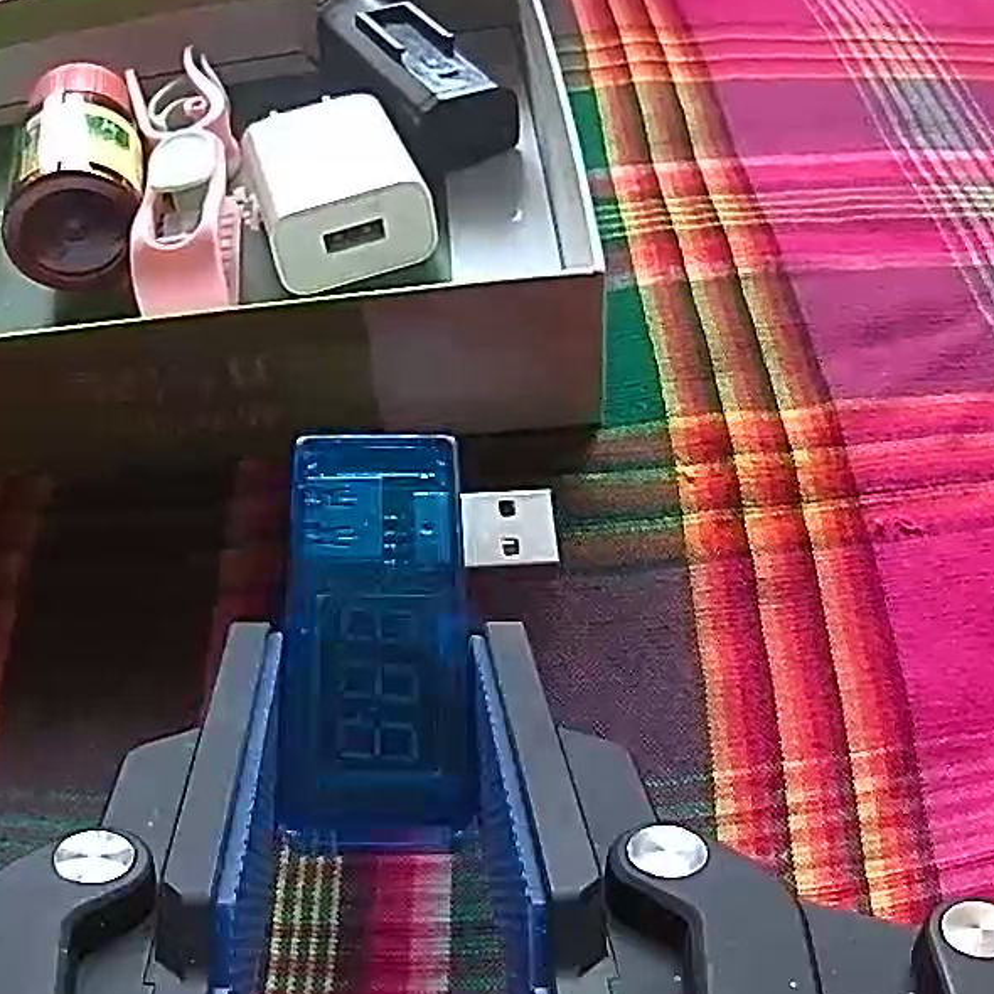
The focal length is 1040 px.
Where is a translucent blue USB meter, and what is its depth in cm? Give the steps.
Location: (381, 632)
Opposite edges: (283, 637), (470, 637)
Size in the image = 470 - 283 = 187 px
Actual size ≈ 2.2 cm
Depth = focal length × actual size / size in the image = 1040 × 2.2 / 187 = 12.2 cm
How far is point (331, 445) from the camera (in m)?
0.136
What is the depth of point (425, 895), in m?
0.130
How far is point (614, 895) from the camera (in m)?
0.076
